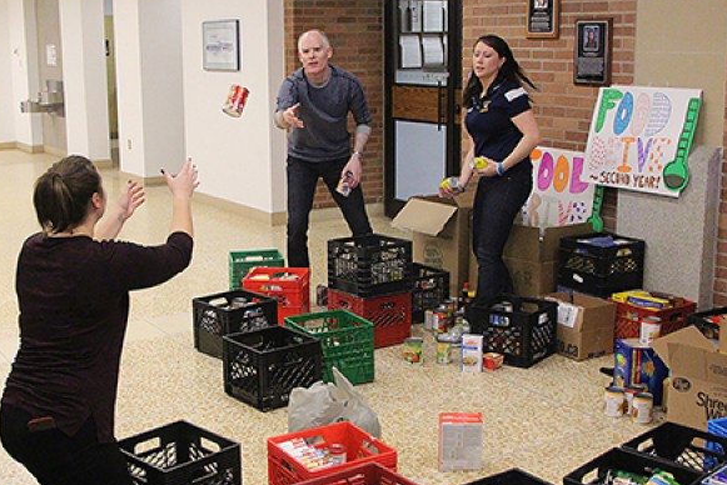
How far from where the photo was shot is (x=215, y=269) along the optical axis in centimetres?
691

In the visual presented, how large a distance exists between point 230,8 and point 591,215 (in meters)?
4.33

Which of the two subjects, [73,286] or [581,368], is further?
[581,368]

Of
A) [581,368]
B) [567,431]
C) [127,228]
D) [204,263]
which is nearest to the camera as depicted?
[567,431]

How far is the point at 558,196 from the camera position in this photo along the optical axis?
5958mm

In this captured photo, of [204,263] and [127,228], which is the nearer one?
[204,263]

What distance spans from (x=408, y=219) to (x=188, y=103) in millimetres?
4684

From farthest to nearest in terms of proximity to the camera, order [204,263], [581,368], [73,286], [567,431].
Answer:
[204,263] > [581,368] > [567,431] > [73,286]

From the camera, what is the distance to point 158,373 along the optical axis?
4.77m

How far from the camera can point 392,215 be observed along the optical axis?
8742mm

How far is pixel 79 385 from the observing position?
259cm

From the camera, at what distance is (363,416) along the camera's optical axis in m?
3.68

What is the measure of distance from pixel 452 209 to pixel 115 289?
3334 mm

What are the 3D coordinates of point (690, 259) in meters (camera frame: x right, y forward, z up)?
(1.69, 5.15, -0.09)

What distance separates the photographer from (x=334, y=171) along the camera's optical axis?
19.0 feet

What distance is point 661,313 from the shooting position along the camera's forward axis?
4849 mm

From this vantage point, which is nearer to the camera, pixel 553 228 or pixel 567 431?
pixel 567 431

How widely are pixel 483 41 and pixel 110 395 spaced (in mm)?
3082

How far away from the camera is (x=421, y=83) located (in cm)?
824

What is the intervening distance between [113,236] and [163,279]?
457 millimetres

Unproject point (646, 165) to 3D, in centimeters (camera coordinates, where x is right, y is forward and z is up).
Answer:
(152, 534, 41)

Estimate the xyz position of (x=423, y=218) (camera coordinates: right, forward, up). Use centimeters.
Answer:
(35, 581, 14)

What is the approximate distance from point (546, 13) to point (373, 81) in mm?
2904
